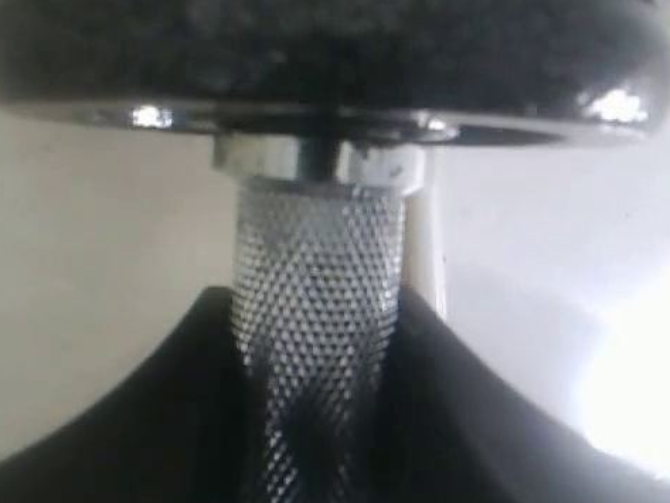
In this picture, how far from the camera is pixel (x=312, y=319) in cm? Answer in JSON.
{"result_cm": 9.5}

the depth at pixel (x=238, y=373) in cm? Answer in JSON.
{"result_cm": 10.1}

What's the camera's distance to the bar in cm? Answer in JSON.
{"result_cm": 9.3}

